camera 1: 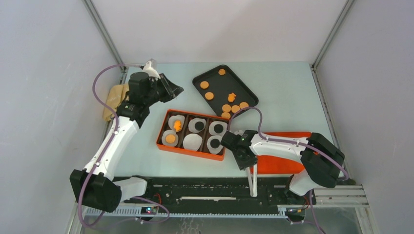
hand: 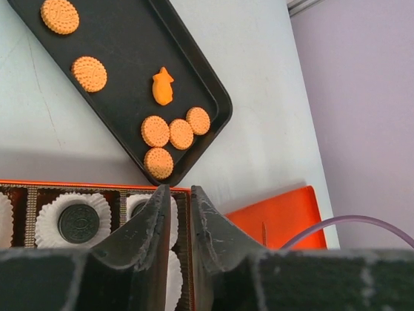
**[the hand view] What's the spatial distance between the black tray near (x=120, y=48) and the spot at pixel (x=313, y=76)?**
about 60 centimetres

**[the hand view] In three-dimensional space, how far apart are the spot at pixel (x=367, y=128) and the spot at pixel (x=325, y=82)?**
about 16 centimetres

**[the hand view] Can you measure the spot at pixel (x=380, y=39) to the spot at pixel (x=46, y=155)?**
about 77 centimetres

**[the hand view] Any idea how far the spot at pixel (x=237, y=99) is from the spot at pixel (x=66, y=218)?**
about 40 centimetres

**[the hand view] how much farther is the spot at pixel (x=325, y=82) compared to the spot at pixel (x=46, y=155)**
about 50 centimetres

